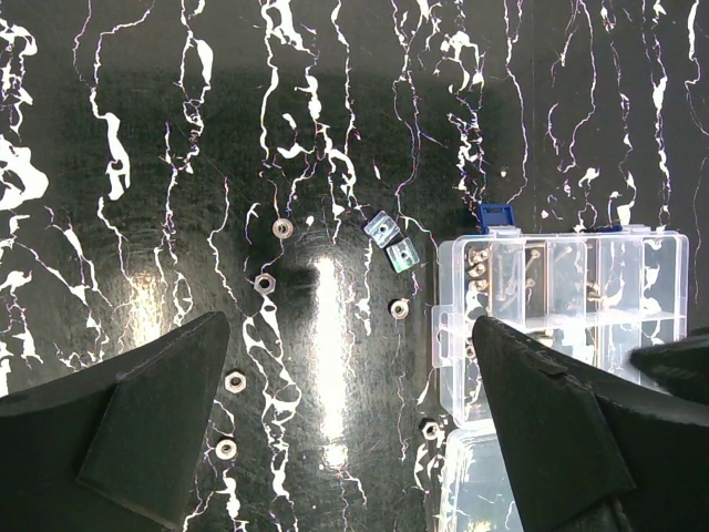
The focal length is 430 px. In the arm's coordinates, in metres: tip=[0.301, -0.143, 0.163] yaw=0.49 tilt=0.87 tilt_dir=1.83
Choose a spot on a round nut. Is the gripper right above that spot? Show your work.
Round nut: pixel (225, 449)
Spot straight below the gripper: (293, 291)
Offset right in the image ≈ -0.044 m
Offset up in the image ≈ -0.107 m
Image right, in the arm's axes = (cos(yaw), sin(yaw)) = (cos(0.49), sin(0.49)) = (0.882, 0.471)
Image up, in the arm's axes = (-sin(yaw), cos(yaw)) = (-0.471, 0.882)
Move = offset right × image right + offset up × image up = -0.044 × (0.882, 0.471) + (-0.107) × (-0.471, 0.882) = (0.012, -0.115) m
New position = tip + move = (0.301, -0.143) + (0.012, -0.115) = (0.313, -0.258) m
Length of the move = √(0.012² + (-0.115)²) = 0.116 m
Lined up (within 0.02 m)? 0.116 ≥ 0.02, so no
